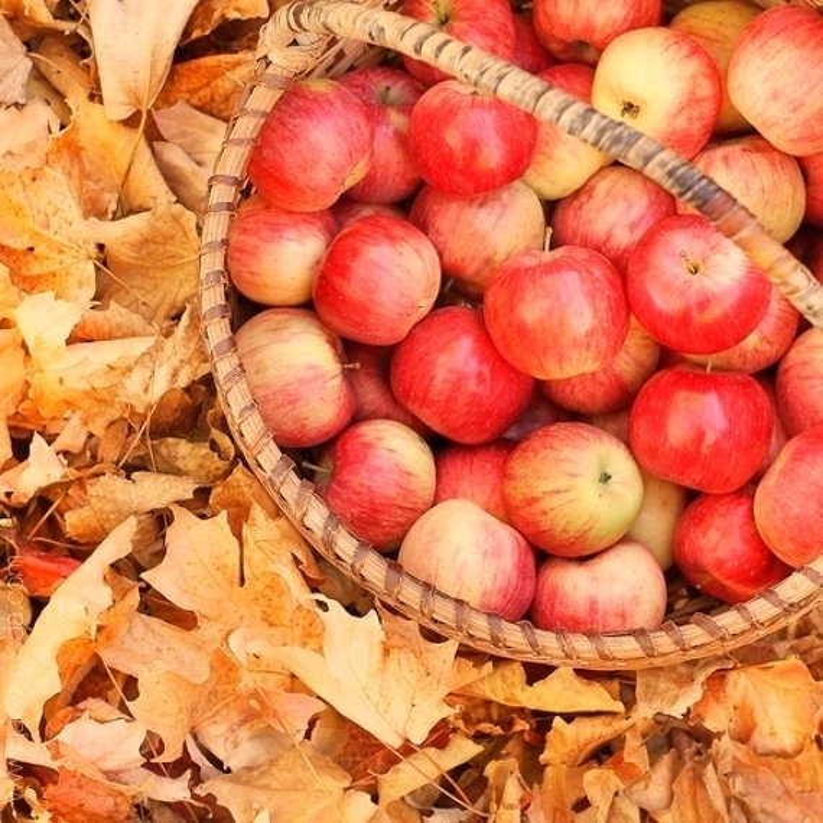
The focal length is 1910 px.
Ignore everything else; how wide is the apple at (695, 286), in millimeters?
Approximately 69 mm.

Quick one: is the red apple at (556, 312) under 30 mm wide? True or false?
False.

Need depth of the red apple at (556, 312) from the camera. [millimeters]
Approximately 921 mm.

